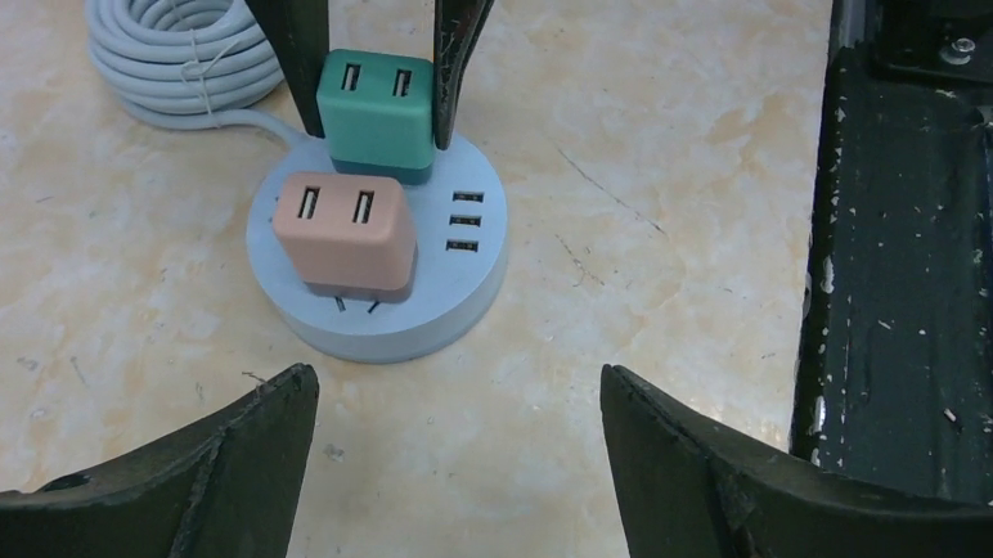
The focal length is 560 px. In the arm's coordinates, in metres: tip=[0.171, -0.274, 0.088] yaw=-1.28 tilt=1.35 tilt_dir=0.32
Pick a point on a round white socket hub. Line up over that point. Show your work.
Round white socket hub: at (377, 333)
Where the gripper would land: (478, 447)
Gap right in the picture ~ -0.035 m
Gap up in the picture ~ 0.037 m
Picture right, in the arm's axes = (cos(yaw), sin(yaw)) = (cos(-1.28), sin(-1.28)) = (0.287, -0.958)
Picture up, in the arm's axes = (-sin(yaw), cos(yaw)) = (0.958, 0.287)
Move = gap right * picture right + gap up * picture up = -0.035 * (0.287, -0.958) + 0.037 * (0.958, 0.287) = (0.025, 0.044) m
Goal = tip + move = (0.171, -0.274) + (0.025, 0.044) = (0.196, -0.230) m
Length of the move = sqrt(0.025**2 + 0.044**2) = 0.051 m
Lined up already (within 0.02 m)? 0.051 >= 0.02, so no
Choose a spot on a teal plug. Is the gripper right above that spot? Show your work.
Teal plug: at (373, 95)
Where the gripper would land: (478, 447)
Gap right in the picture ~ -0.028 m
Gap up in the picture ~ 0.099 m
Picture right, in the arm's axes = (cos(yaw), sin(yaw)) = (cos(-1.28), sin(-1.28)) = (0.287, -0.958)
Picture up, in the arm's axes = (-sin(yaw), cos(yaw)) = (0.958, 0.287)
Move = gap right * picture right + gap up * picture up = -0.028 * (0.287, -0.958) + 0.099 * (0.958, 0.287) = (0.087, 0.055) m
Goal = tip + move = (0.171, -0.274) + (0.087, 0.055) = (0.258, -0.219) m
Length of the move = sqrt(0.087**2 + 0.055**2) = 0.103 m
Lined up (within 0.02 m)? 0.103 >= 0.02, so no
